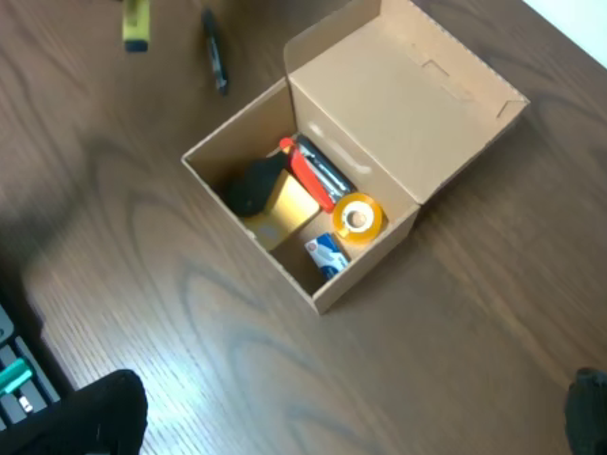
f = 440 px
The side offset from the fingertips to the yellow tape roll @ [357, 216] works out to 0.007 metres right.
The forward distance from the fingertips along the gripper's axis to the yellow tape roll @ [357, 216] is 0.397 metres.
